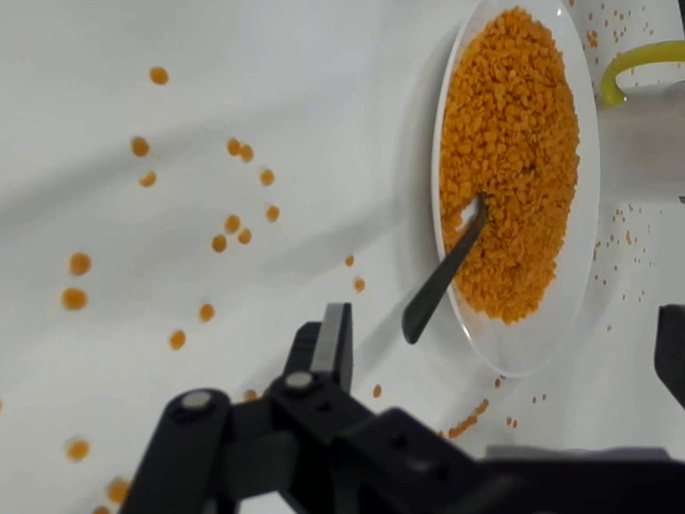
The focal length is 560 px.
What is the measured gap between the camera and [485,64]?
23.4 cm

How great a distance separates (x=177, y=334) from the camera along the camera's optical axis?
145mm

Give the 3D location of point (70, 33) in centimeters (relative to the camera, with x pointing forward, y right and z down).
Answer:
(12.3, -5.7, -4.7)

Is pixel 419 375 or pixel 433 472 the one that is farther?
pixel 419 375

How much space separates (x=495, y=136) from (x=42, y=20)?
17.3cm

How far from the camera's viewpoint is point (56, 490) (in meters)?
0.126

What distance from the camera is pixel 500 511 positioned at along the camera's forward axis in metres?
0.073

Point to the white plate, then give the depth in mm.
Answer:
(523, 352), 275 mm

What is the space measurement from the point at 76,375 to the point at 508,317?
0.667ft

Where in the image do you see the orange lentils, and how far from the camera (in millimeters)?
[519,132], 242 millimeters

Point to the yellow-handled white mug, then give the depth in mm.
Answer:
(674,148), 324 mm

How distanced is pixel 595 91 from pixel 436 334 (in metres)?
0.235

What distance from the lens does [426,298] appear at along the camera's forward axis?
0.596 feet

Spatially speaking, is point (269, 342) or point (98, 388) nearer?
point (98, 388)

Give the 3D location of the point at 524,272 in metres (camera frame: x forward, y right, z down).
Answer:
(0.271, 0.090, 0.008)

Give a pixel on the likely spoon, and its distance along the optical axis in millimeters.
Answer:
(441, 284), 192 millimeters

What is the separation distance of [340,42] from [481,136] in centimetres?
8.2

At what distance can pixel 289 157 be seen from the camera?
0.169 meters

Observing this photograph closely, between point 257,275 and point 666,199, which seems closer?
point 257,275

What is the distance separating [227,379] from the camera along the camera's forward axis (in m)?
0.157

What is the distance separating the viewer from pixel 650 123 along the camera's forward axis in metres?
0.332
